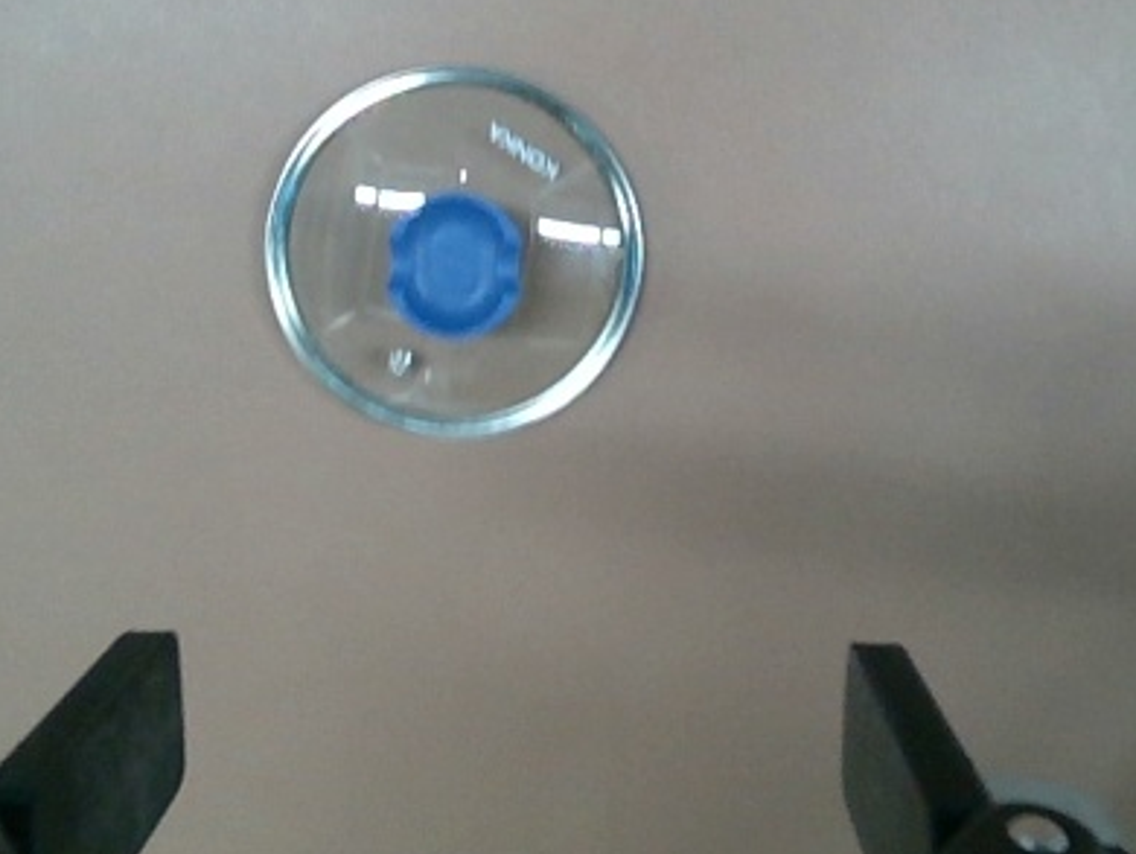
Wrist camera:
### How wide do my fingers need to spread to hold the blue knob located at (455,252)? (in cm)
about 5.3 cm

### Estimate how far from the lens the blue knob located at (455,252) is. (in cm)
about 46.9 cm

